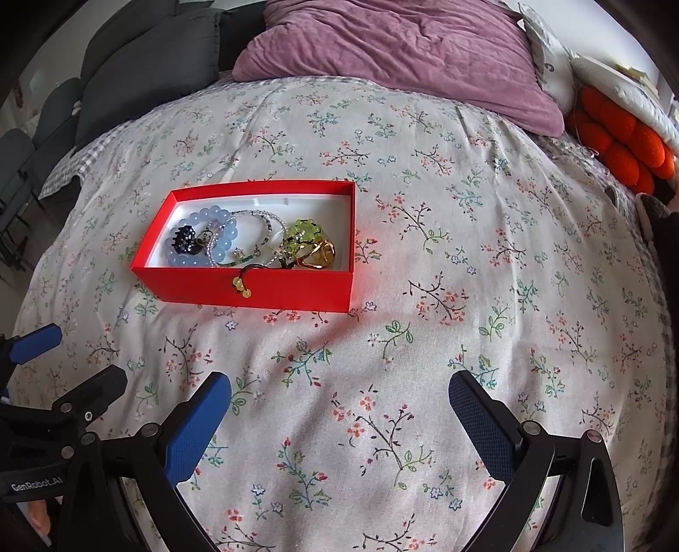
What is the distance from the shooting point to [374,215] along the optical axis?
247mm

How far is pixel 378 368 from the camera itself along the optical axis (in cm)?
17.7

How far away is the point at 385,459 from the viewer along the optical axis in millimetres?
148

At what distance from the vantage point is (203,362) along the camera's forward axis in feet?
0.587

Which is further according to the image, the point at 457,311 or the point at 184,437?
the point at 457,311

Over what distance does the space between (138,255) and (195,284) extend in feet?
0.202

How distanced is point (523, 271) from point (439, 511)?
23.0cm

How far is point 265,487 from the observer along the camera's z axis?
14.0 centimetres

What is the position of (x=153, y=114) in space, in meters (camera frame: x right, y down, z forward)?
(-0.477, -0.471, 0.408)

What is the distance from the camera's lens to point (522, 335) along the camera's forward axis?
0.189 metres

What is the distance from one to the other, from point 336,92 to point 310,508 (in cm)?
50.7

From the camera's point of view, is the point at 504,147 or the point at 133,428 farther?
the point at 504,147

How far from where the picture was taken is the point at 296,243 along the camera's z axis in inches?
6.69

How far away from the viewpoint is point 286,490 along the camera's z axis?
139mm

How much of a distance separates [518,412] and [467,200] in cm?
22.4

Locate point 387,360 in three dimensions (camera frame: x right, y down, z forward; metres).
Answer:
(0.033, 0.043, 0.180)

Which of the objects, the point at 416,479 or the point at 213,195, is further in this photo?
the point at 213,195

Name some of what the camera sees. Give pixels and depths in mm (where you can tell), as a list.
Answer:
- beaded tassel (242,286): 162 mm
- gold ring (320,255)
